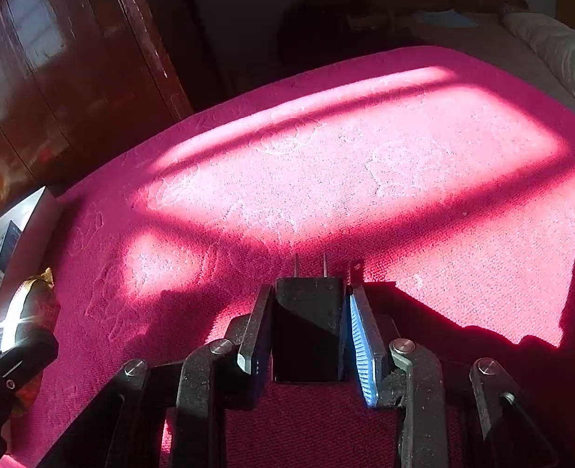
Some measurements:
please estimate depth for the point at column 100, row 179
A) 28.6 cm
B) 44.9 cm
A
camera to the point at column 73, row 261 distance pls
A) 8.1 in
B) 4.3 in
A
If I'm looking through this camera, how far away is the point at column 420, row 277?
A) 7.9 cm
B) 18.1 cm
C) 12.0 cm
C
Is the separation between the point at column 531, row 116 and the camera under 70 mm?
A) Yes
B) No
B
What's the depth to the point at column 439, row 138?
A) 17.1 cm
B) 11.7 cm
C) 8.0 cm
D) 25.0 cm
A
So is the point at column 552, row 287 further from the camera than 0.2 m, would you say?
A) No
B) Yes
A
